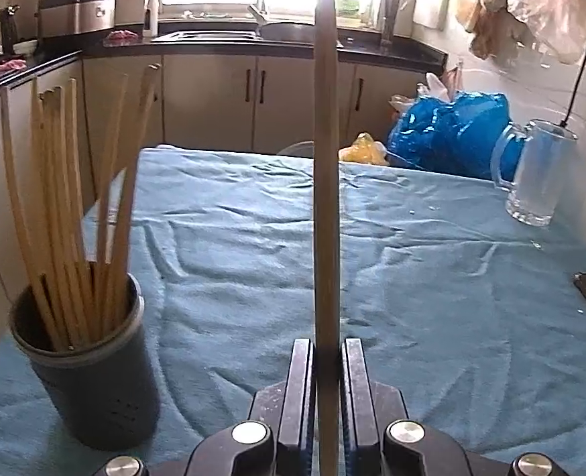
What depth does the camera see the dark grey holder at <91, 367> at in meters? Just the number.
0.187

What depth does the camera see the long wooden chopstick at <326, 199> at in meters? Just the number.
0.103

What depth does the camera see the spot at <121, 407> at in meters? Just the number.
0.215

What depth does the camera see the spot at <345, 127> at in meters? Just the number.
1.566

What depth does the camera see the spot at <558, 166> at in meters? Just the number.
0.513

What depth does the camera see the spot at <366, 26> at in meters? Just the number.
1.857

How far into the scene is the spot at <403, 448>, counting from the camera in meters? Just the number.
0.071

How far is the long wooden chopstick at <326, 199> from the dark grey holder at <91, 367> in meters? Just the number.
0.160

